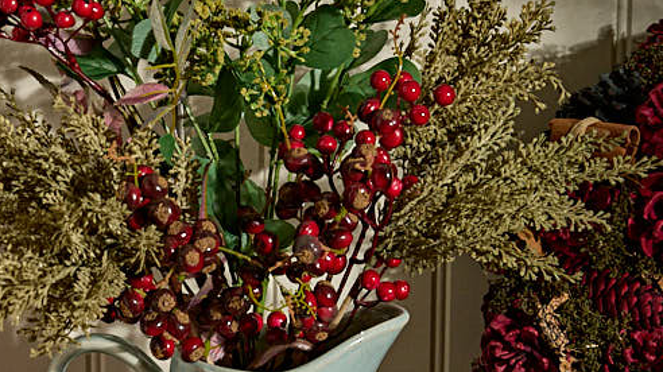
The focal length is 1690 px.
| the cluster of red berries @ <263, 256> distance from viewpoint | 1015 millimeters |
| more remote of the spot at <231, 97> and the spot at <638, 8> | the spot at <638, 8> |
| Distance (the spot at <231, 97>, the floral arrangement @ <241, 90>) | 12 millimeters |
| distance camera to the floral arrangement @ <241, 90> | 1024 millimeters |
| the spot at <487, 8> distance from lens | 1067 millimeters |
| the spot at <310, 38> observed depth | 1033 millimeters |
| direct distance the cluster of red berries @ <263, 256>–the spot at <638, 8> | 405 millimeters |
